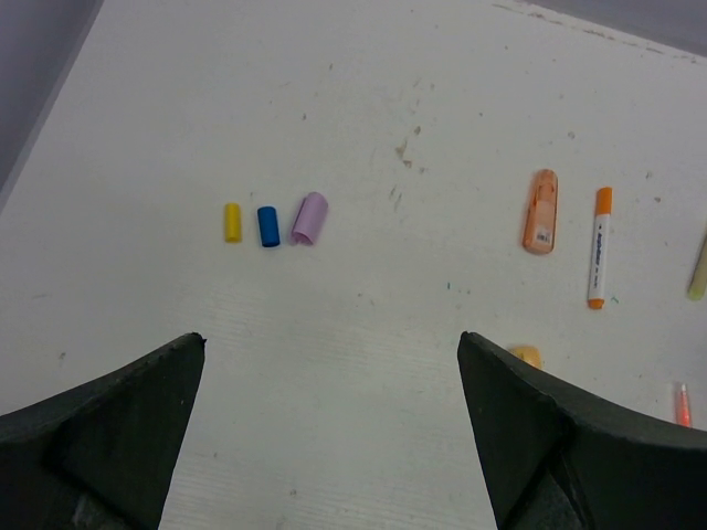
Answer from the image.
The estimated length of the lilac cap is 4.3 cm.
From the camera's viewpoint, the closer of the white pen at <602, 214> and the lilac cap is the lilac cap.
